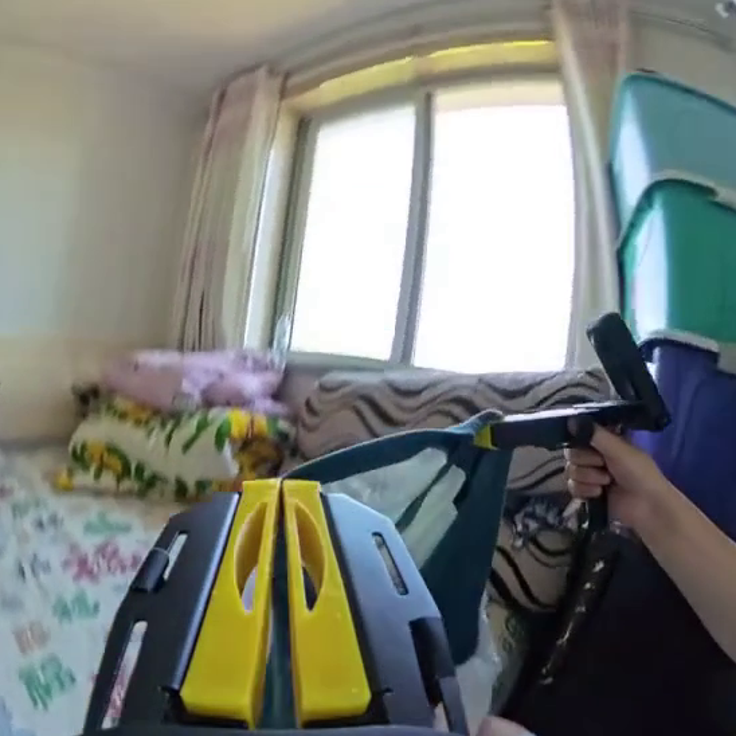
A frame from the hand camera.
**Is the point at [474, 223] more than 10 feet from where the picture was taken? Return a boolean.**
false

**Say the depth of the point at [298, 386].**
5.3 feet

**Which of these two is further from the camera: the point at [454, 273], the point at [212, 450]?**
the point at [454, 273]

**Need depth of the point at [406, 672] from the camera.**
0.2 feet

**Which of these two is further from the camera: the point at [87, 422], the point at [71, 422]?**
the point at [71, 422]

